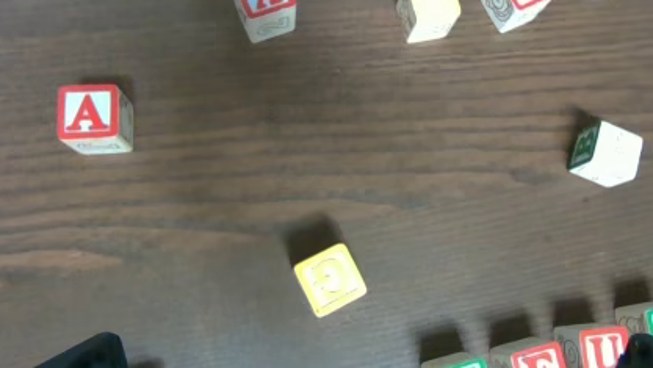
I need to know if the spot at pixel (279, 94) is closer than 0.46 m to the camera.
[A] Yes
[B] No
A
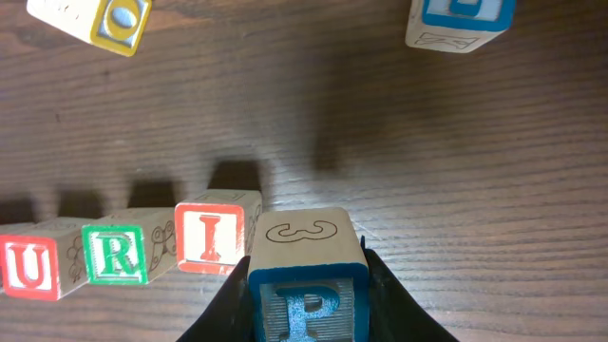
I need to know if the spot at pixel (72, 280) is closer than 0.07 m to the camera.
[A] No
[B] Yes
A
